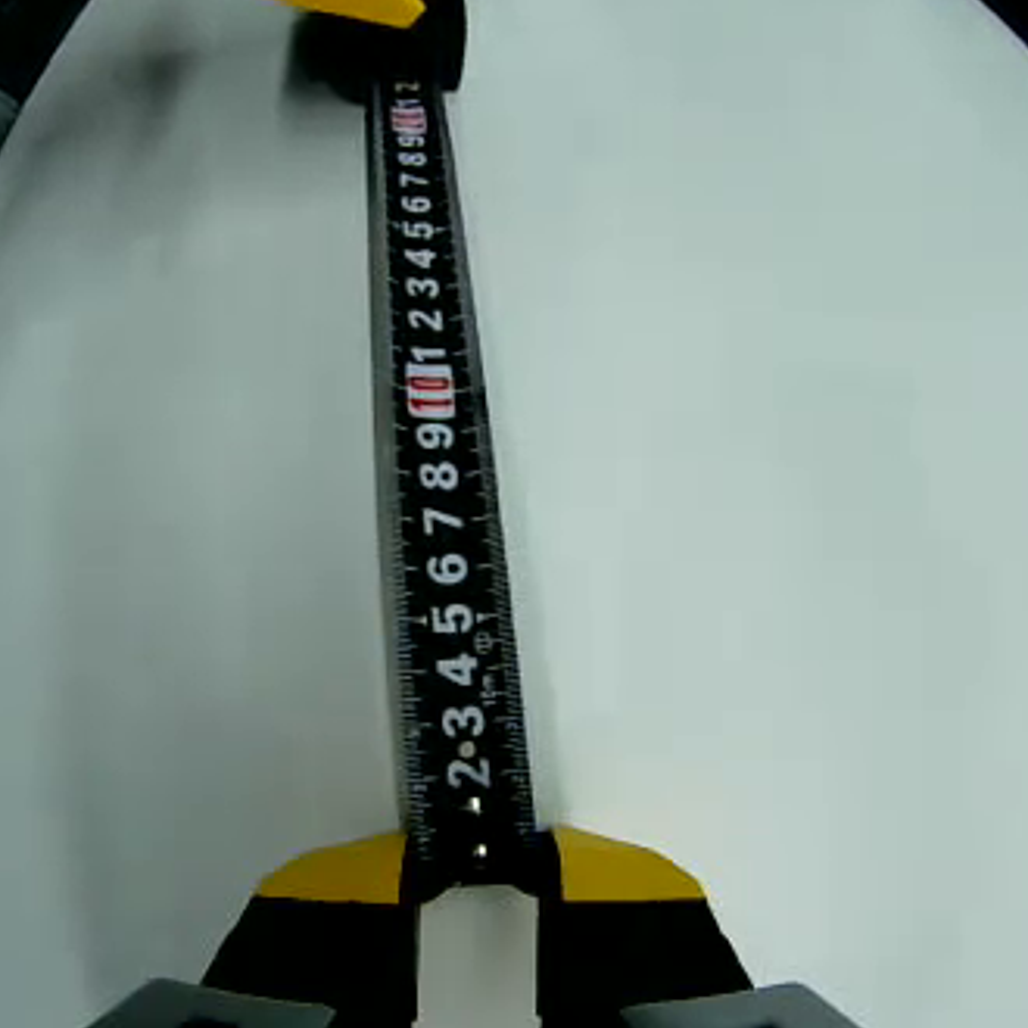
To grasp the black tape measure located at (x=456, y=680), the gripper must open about 2 cm.
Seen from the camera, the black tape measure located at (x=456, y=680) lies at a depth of 12 cm.
